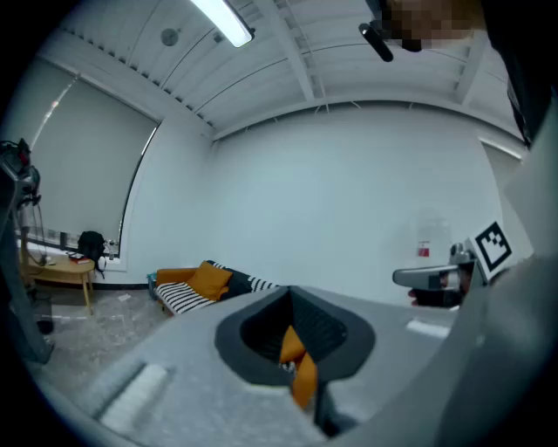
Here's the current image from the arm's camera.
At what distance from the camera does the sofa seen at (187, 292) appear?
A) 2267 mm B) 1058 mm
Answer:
B) 1058 mm
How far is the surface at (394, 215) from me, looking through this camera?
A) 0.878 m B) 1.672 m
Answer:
A) 0.878 m
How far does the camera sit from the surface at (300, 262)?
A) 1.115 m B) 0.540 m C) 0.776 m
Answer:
A) 1.115 m
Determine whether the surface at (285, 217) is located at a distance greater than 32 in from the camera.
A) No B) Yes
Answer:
B) Yes
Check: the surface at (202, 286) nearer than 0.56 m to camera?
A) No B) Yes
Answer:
A) No
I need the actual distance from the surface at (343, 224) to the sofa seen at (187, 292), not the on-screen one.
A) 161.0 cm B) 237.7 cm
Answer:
A) 161.0 cm
